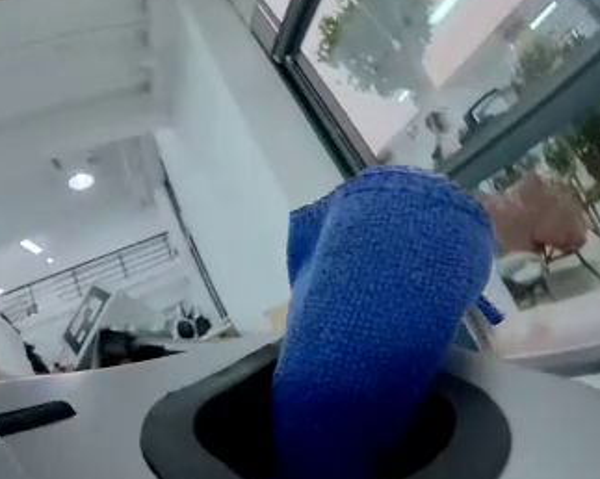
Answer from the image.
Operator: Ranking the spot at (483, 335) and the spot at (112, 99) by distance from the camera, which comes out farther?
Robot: The spot at (112, 99) is the farther one.
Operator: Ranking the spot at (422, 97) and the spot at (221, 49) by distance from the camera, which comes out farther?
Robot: The spot at (221, 49) is the farther one.
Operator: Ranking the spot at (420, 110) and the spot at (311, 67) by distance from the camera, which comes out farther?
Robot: The spot at (311, 67) is the farther one.
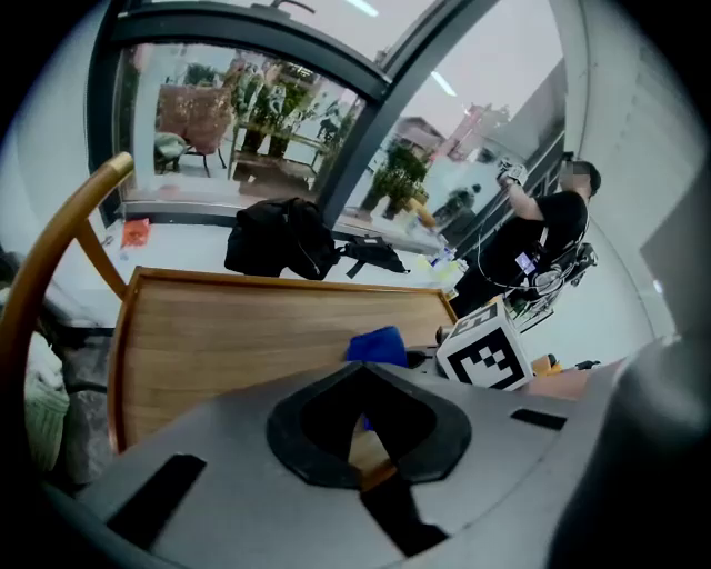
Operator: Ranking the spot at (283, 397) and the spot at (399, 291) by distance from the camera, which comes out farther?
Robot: The spot at (399, 291) is the farther one.
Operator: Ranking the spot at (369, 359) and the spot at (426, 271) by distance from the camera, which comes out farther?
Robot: The spot at (426, 271) is the farther one.
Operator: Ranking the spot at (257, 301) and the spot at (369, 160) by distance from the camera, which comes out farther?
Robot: The spot at (369, 160) is the farther one.
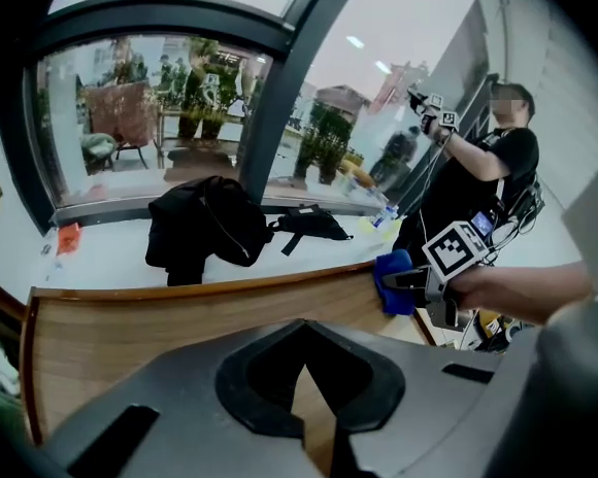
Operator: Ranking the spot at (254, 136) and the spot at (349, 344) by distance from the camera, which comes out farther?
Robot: The spot at (254, 136) is the farther one.
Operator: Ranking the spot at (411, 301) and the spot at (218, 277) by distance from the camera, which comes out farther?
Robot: The spot at (218, 277) is the farther one.
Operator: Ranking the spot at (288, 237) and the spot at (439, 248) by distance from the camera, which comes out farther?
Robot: The spot at (288, 237) is the farther one.
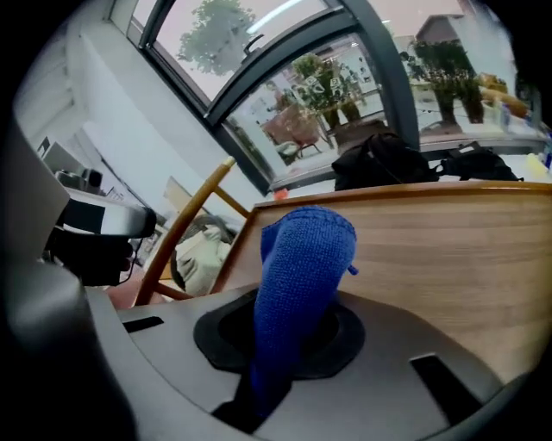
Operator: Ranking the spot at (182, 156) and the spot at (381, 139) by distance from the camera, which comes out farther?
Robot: The spot at (182, 156) is the farther one.
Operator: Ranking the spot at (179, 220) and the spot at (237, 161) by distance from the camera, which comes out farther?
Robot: The spot at (237, 161) is the farther one.
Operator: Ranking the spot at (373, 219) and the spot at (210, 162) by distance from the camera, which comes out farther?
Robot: The spot at (210, 162) is the farther one.
